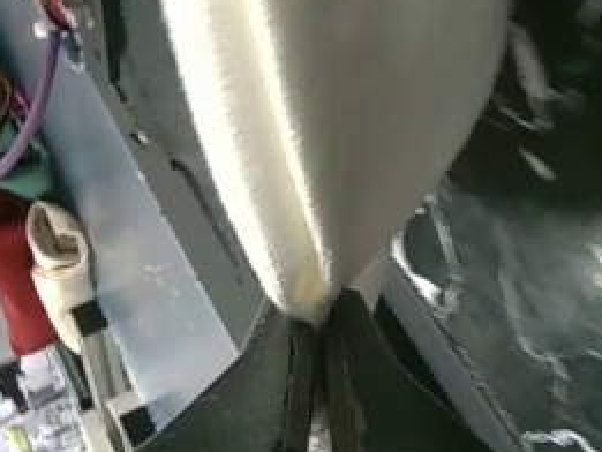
So how far away from us is the spot at x=123, y=409 in this picture? No need to be exact. Spell it out. eighty-five centimetres
Tell me how far it is between the spot at x=531, y=88 and the spot at x=582, y=199. No need to be exact. Spell it out. two centimetres
Tell me the distance from the camera to the spot at x=81, y=236. No need to be exact. Spell it out. seventy centimetres
The spot at x=81, y=236 from the spot at x=185, y=123, distance? No need to be exact. Spell it out. forty centimetres
